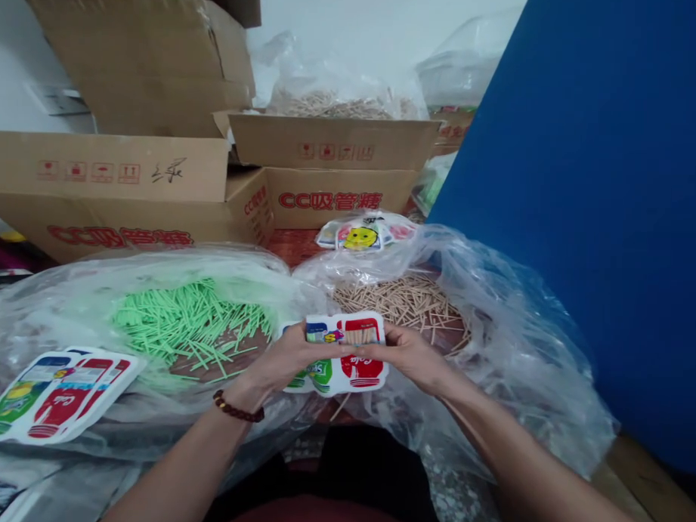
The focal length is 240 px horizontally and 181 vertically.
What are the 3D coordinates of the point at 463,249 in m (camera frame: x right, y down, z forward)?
(0.214, -0.030, 0.482)

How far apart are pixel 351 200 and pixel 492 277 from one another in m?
0.448

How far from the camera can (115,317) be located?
1.249 ft

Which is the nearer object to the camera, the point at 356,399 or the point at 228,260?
the point at 356,399

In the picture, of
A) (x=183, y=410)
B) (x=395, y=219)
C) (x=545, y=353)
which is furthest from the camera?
(x=395, y=219)

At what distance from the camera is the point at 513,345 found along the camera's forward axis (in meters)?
0.413

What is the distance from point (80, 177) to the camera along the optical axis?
0.352 meters

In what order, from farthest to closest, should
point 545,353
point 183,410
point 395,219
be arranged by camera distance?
point 395,219 → point 545,353 → point 183,410

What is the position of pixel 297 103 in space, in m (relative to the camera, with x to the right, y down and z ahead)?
(-0.115, -0.468, 0.527)

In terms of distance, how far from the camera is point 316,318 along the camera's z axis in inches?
11.33

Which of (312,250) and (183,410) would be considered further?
(312,250)

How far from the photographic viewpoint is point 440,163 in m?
0.697

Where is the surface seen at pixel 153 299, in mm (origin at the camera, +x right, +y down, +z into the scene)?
(-389, 103, 427)

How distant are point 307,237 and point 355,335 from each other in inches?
20.70

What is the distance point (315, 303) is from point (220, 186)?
1.026 feet

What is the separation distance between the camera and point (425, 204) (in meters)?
0.766

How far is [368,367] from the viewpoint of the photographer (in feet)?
0.979

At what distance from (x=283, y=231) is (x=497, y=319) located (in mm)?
632

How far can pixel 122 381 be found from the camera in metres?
0.309

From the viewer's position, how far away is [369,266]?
0.516 metres

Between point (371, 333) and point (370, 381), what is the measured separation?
8.4 centimetres

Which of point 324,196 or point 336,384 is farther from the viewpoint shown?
point 324,196

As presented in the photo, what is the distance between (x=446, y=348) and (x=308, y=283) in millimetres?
303
